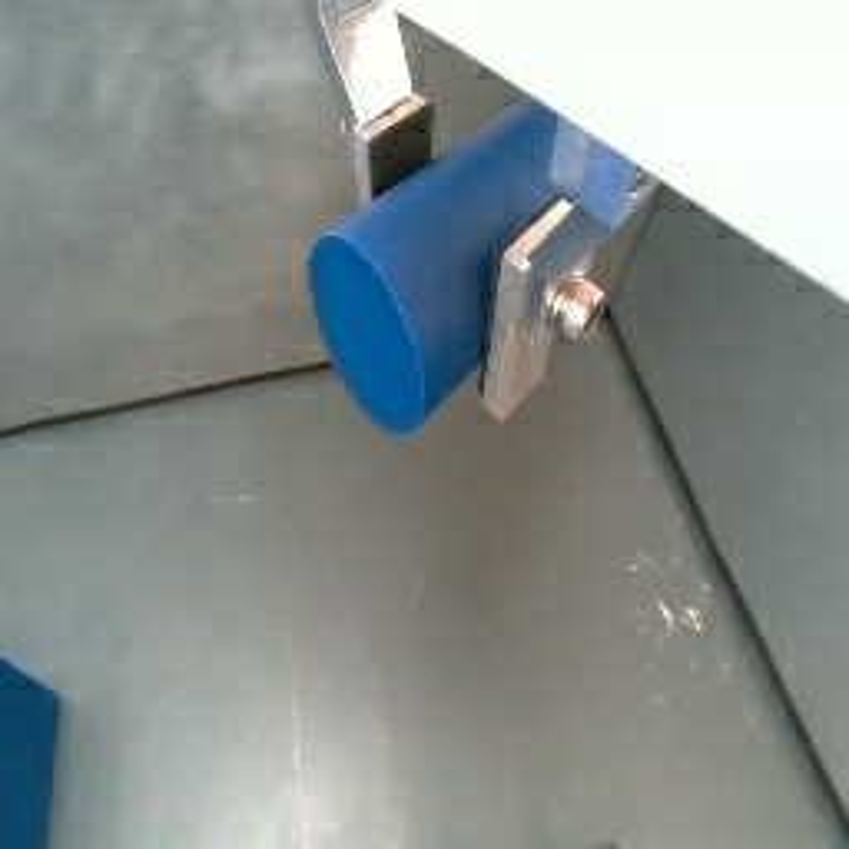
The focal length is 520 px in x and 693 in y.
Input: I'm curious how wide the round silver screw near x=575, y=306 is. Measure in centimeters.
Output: I'd say 1.1 cm.
